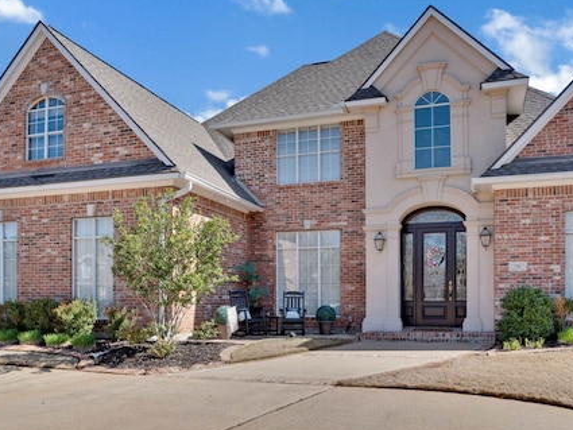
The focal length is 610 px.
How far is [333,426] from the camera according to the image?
6209 mm

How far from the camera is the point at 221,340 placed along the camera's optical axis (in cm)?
1323

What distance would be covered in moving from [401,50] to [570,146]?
186 inches

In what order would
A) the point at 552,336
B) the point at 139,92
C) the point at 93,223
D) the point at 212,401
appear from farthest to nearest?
the point at 139,92
the point at 93,223
the point at 552,336
the point at 212,401

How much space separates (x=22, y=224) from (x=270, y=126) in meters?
6.68

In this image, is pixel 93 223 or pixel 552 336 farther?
pixel 93 223

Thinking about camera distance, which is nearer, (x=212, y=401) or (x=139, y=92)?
(x=212, y=401)

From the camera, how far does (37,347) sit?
497 inches

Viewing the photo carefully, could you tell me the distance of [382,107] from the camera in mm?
15156

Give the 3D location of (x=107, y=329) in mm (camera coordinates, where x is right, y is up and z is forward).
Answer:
(-3713, -2375, 12854)

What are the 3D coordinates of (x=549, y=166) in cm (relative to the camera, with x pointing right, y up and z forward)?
(544, 100, 1245)

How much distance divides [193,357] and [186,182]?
4047mm

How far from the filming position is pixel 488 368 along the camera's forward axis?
28.7ft

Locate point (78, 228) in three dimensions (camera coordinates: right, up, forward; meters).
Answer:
(-4.81, -0.31, 14.37)

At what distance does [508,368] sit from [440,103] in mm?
7820

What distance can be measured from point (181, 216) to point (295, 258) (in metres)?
5.56

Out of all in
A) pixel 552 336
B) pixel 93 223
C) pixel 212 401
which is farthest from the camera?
pixel 93 223

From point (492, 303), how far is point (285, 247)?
18.1ft

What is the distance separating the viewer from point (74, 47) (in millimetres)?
15490

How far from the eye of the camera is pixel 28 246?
14775 mm

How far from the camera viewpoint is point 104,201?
13993 millimetres

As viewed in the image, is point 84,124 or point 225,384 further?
point 84,124

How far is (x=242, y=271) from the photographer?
16041mm
